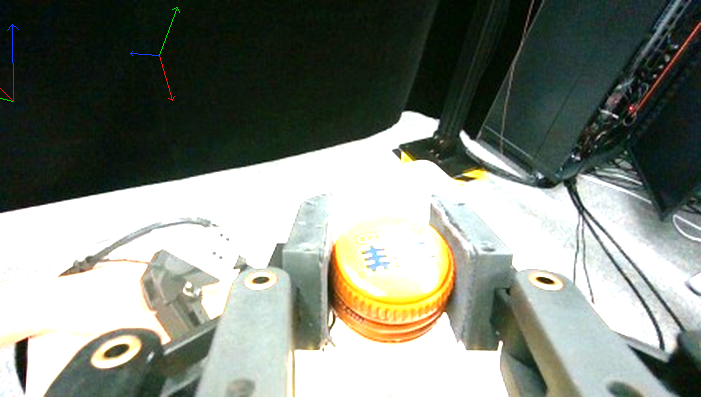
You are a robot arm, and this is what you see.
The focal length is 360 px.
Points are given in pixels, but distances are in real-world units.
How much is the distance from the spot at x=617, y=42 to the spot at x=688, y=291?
0.96 metres
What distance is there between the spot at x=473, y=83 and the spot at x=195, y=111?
1.10 metres
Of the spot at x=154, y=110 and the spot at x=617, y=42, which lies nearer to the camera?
the spot at x=154, y=110
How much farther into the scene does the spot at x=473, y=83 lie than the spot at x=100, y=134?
0.48 metres
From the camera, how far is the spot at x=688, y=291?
1.32 metres
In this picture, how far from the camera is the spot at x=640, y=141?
1.80 metres
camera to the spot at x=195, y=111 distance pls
1.12 metres
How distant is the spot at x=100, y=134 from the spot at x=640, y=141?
2.33 metres
